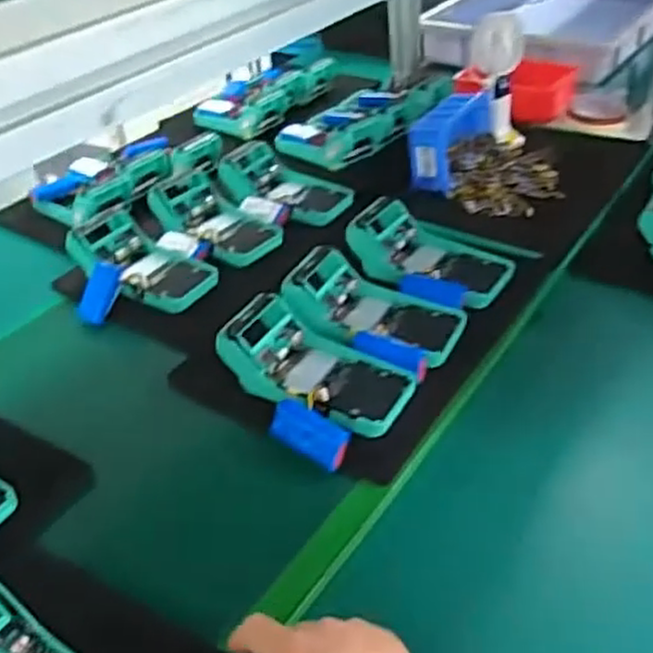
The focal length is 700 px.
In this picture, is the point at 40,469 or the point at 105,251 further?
the point at 105,251

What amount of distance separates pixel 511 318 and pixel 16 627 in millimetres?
513

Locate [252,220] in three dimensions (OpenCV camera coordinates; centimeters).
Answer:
(-9.2, -13.2, 87.0)

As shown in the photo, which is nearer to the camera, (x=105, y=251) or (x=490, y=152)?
(x=105, y=251)

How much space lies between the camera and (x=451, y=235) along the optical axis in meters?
0.803

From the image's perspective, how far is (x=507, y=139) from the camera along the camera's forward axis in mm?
1017

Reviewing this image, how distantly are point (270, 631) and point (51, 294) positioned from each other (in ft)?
1.779

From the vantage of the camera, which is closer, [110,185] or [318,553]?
[318,553]

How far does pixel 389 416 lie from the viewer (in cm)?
58.9

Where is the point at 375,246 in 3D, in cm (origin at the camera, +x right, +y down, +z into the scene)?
(5.4, -8.7, 75.4)

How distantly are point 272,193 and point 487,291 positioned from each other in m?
0.356

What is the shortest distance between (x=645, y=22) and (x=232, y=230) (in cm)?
88.3

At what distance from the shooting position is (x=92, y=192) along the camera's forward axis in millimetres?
922

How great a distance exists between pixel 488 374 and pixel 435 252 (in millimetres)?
177

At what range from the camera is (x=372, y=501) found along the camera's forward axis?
0.555 meters

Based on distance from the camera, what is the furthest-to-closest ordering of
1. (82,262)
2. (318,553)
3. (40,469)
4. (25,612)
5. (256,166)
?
1. (256,166)
2. (82,262)
3. (40,469)
4. (318,553)
5. (25,612)

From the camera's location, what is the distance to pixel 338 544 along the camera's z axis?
532mm

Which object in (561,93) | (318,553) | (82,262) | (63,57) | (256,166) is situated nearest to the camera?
(63,57)

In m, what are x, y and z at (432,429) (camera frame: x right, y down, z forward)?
(0.094, 0.092, 0.620)

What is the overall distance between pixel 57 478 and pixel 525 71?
2.928 ft

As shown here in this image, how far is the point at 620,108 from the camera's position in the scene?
106.6cm

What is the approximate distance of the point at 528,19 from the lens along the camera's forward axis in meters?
1.457

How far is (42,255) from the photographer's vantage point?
0.830 metres
